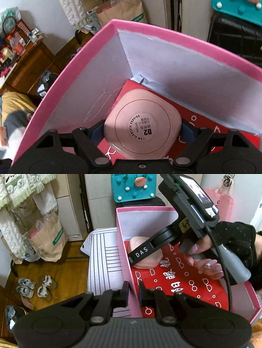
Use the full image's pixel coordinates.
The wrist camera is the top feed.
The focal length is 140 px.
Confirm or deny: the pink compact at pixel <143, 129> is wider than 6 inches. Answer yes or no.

no

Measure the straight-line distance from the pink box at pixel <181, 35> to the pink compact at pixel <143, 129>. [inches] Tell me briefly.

3.2 inches or so.

